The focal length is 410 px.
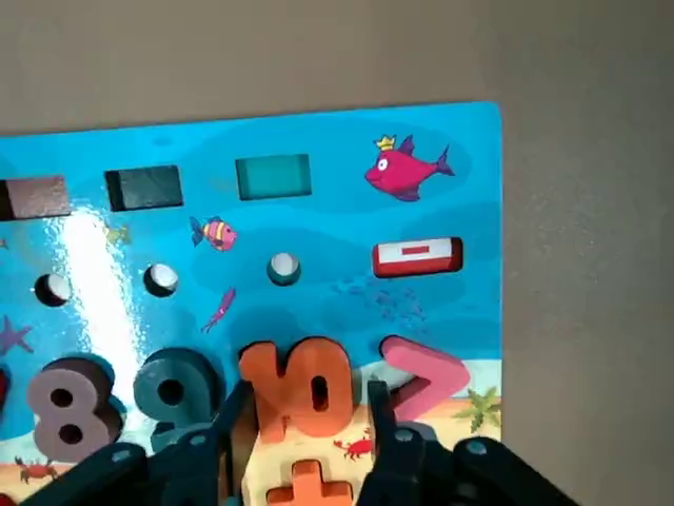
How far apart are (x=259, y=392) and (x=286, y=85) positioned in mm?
112

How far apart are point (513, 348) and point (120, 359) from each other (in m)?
0.16

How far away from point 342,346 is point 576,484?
129 mm

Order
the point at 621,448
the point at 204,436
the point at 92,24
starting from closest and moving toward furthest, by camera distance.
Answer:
the point at 204,436
the point at 92,24
the point at 621,448

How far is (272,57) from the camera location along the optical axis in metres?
0.14

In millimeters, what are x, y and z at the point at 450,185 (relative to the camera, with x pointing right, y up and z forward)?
(41, 26, 149)

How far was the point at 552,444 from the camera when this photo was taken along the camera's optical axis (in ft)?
0.58

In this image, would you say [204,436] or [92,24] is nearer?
[204,436]

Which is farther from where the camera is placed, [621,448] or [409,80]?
[621,448]

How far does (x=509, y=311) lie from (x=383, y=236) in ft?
0.20

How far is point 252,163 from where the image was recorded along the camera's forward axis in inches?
5.72

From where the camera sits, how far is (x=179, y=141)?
0.14 meters

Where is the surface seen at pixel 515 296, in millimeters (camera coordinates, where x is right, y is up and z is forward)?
(71, -17, 163)

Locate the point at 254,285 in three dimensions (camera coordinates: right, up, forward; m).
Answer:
(-0.031, -0.011, 0.153)

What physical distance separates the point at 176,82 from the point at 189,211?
0.146ft

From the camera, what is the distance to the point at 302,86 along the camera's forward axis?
14.3 centimetres

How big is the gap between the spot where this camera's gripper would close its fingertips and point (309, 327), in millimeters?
27

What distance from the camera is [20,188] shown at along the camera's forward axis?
0.467 feet

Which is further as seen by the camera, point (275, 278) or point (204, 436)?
point (275, 278)

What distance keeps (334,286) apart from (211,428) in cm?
6.5

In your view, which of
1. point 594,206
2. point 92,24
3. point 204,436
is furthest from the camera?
point 594,206

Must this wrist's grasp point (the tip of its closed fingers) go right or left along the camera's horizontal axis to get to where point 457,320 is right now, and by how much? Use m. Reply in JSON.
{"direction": "right", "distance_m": 0.055}

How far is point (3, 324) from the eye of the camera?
15.1 centimetres

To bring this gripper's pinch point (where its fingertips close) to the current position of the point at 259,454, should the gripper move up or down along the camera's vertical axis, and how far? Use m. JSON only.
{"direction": "down", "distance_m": 0.029}

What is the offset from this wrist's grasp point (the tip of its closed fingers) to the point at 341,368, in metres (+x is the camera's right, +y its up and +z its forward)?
(0.010, 0.012, -0.004)

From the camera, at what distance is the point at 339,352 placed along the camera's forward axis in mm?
151

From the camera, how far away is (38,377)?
0.15 meters
